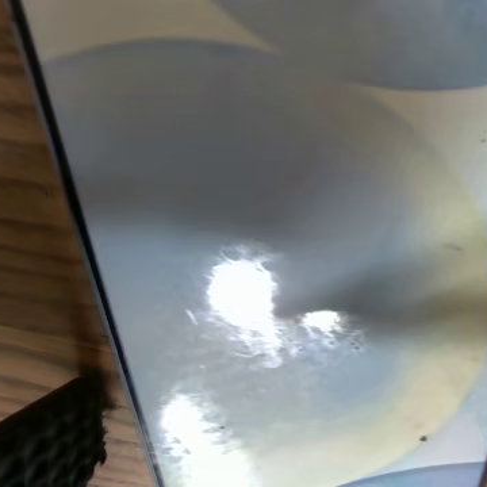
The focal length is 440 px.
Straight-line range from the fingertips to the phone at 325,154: 5.5 cm.
